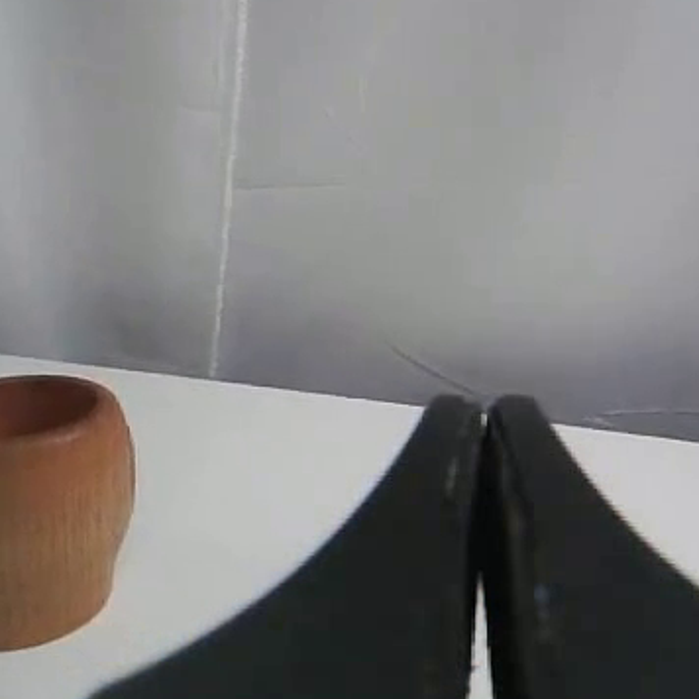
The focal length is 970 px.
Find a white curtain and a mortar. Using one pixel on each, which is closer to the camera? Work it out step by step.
White curtain: at (629, 108), depth ≈ 78.7 cm
Mortar: at (16, 505), depth ≈ 44.4 cm
Compare the depths: 44.4 < 78.7
Answer: mortar
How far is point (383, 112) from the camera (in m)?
0.816
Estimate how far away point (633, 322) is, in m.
0.827
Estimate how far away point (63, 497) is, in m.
0.456
